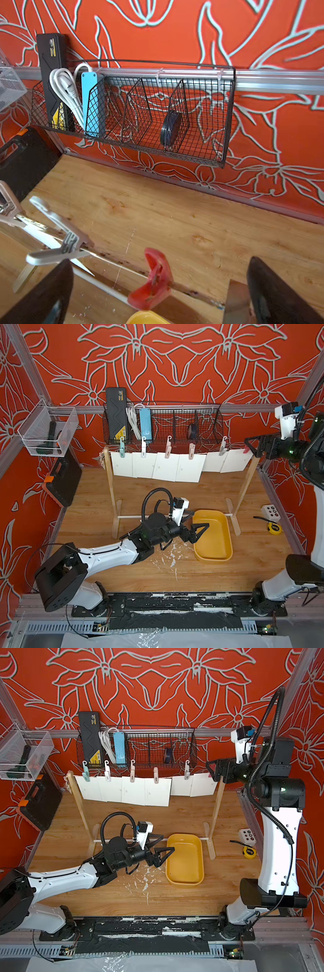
[INFO] required end effector move to reach the red peg seen at (153, 281): left: 5 mm, then down: 30 mm, then forward: 13 mm
